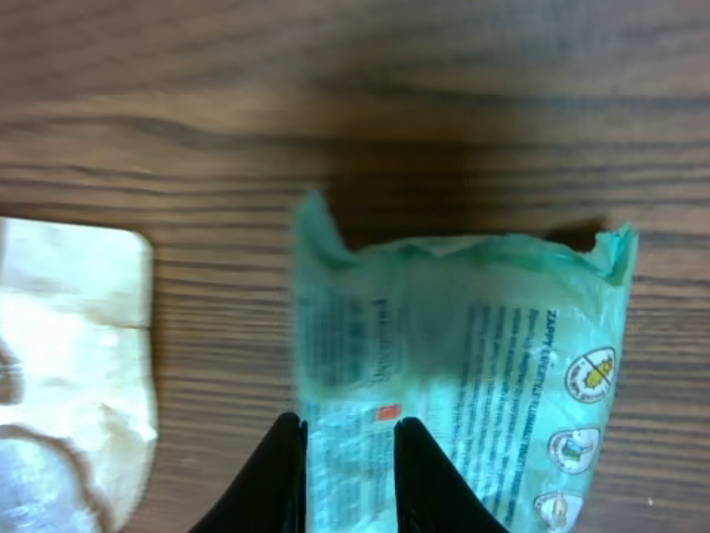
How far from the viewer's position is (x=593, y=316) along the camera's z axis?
95mm

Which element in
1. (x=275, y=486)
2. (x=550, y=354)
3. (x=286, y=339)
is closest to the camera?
(x=275, y=486)

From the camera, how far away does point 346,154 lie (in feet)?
0.398

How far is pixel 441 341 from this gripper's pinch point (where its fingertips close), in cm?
2.5

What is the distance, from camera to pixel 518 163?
0.371ft

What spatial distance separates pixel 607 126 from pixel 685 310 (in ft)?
0.162

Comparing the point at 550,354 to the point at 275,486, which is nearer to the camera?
the point at 275,486

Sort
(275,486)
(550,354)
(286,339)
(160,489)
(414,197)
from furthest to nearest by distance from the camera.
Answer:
(160,489)
(286,339)
(414,197)
(550,354)
(275,486)

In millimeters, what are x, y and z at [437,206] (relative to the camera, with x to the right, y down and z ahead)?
(21, -15, 120)

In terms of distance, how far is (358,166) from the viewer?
4.79 inches

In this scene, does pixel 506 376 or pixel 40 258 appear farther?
pixel 40 258

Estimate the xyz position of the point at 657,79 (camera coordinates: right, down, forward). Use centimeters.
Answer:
(6.6, -4.1, 10.2)

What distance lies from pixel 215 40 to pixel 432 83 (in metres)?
0.055

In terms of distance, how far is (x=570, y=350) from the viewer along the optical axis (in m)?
0.096

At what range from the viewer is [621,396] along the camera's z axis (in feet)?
0.409

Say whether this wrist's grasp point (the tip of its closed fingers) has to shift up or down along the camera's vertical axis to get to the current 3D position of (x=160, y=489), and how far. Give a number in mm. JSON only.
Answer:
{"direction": "down", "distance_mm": 44}

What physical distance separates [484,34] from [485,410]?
0.083m

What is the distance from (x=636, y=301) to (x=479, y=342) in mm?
49

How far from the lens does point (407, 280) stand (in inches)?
4.04

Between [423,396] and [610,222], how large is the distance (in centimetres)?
6.1

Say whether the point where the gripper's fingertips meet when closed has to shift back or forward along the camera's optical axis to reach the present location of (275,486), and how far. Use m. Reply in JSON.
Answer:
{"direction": "back", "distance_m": 0.028}

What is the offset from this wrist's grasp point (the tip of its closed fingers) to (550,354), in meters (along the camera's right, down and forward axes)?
(0.038, -0.017, 0.001)

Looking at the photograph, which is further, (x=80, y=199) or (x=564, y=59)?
(x=80, y=199)

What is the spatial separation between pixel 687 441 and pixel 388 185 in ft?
0.342

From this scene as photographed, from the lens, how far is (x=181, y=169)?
132 mm

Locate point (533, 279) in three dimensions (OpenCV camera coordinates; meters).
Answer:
(0.036, 0.003, 0.095)

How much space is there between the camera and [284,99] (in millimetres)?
120
